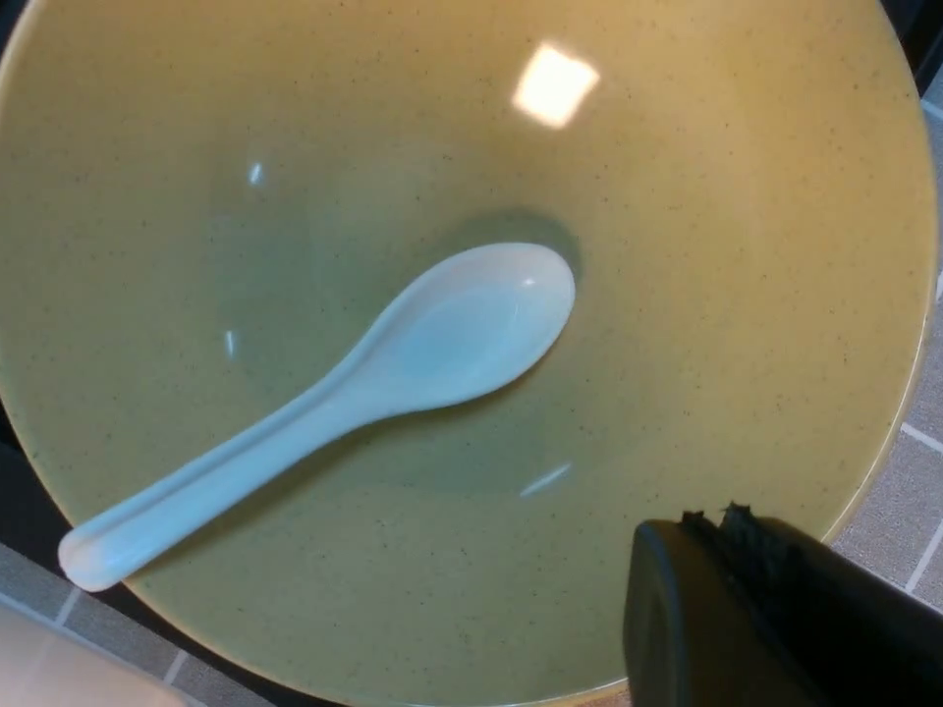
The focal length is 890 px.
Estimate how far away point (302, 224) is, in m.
0.261
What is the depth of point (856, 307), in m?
0.217
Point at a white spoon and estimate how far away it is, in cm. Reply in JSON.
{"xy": [373, 384], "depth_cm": 25.2}
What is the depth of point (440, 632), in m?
0.222
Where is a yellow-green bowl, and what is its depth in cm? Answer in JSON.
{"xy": [236, 147], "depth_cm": 24.7}
